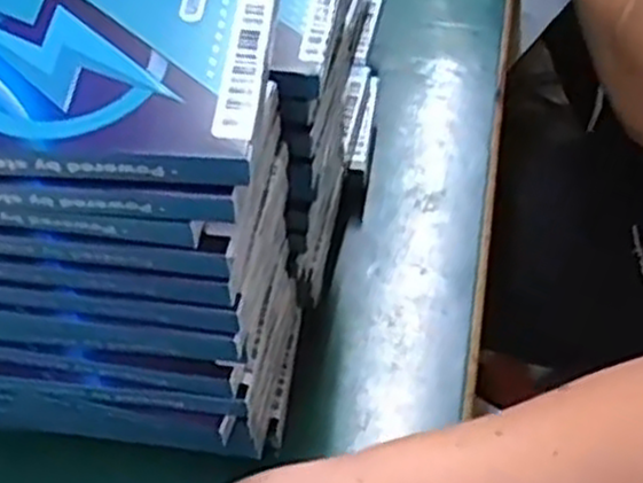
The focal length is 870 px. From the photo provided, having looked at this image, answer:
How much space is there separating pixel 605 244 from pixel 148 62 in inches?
19.15

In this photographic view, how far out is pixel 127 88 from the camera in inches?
9.87

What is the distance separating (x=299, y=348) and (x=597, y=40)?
245 millimetres

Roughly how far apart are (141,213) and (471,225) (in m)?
0.24

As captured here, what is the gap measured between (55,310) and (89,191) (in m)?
0.06

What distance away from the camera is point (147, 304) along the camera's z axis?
0.950 feet

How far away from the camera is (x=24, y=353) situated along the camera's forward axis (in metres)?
0.32

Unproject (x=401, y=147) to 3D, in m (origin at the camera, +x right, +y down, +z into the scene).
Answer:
(0.048, -0.055, 0.507)

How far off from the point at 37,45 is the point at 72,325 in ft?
0.32

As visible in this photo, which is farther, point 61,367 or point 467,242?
point 467,242

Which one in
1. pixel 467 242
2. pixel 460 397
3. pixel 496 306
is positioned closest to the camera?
pixel 460 397

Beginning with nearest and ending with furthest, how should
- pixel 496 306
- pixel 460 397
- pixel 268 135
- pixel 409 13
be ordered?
pixel 268 135, pixel 460 397, pixel 409 13, pixel 496 306

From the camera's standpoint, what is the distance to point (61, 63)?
25.5 cm

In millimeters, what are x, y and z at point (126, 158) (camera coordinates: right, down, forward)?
(-53, -23, 241)

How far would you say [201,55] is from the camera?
0.26 metres

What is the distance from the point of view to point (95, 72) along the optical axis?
9.97 inches

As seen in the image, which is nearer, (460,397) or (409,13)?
(460,397)

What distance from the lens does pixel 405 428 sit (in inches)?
15.37

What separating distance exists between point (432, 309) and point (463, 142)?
0.385ft

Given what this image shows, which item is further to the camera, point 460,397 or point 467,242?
point 467,242

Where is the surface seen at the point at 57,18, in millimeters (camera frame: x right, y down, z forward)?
(-79, -67, 265)

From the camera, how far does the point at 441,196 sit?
0.47 m

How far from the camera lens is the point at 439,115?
52.0 cm
